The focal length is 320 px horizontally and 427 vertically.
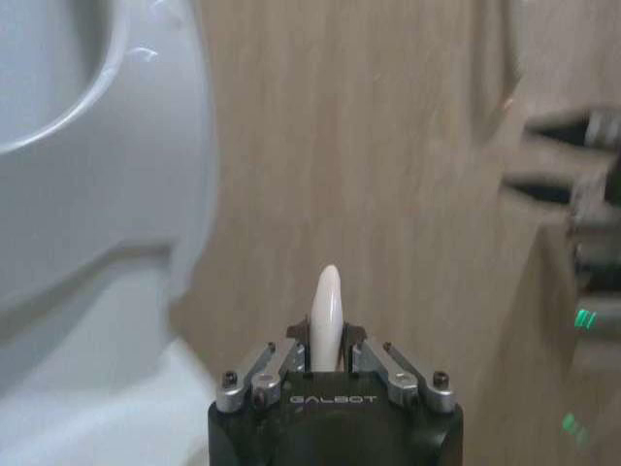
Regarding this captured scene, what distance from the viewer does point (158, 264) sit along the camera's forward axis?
0.876ft

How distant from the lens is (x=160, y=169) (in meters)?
0.25

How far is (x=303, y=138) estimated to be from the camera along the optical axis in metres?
0.55

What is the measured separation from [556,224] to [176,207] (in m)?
0.47

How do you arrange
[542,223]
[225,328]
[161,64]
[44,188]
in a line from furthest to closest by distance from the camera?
[225,328] > [542,223] > [161,64] > [44,188]

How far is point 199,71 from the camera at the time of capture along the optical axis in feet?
0.95

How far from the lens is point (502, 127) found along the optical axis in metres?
0.43

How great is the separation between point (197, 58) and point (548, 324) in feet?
1.62

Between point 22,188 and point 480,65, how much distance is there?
513 millimetres

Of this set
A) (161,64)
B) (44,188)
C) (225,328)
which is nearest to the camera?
(44,188)

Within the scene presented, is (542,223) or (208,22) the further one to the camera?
(208,22)

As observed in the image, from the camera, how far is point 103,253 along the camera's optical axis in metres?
0.22

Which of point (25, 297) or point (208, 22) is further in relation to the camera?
point (208, 22)

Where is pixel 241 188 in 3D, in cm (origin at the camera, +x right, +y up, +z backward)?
(-13.4, 7.2, -59.7)

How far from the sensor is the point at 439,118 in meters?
0.46

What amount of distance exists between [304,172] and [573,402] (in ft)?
1.53

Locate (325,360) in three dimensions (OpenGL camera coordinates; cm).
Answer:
(0.8, -5.3, -18.2)

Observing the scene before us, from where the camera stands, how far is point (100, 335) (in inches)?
8.98

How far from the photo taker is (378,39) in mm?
503

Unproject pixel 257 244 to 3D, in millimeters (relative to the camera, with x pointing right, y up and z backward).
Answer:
(-97, -7, -564)

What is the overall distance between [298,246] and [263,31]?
0.31 meters

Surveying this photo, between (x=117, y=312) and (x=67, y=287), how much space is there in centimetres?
3.8

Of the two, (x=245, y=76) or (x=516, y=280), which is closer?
(x=516, y=280)
